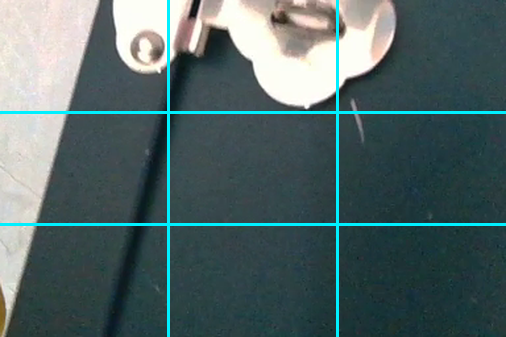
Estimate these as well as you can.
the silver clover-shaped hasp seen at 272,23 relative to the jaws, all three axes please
right by 0.1 cm / up by 5.1 cm / back by 0.3 cm
